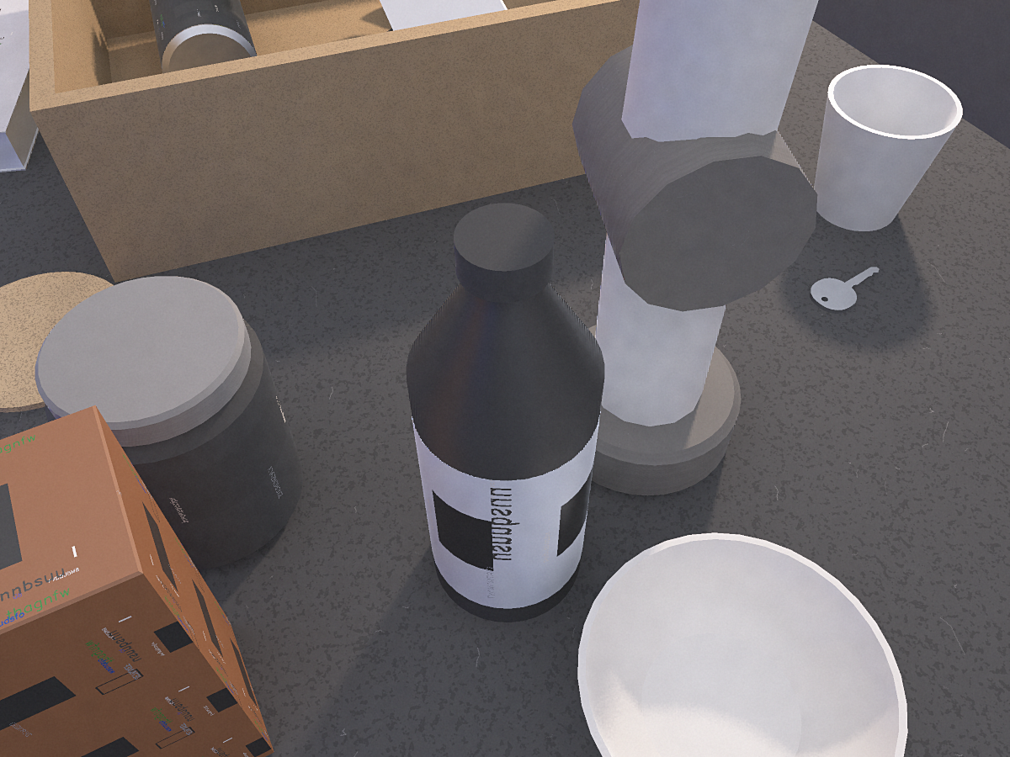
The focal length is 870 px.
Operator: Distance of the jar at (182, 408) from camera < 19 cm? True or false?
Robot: False.
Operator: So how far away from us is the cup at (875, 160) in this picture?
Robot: Around 50.2 cm.
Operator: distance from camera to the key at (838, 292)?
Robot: Around 51.4 cm.
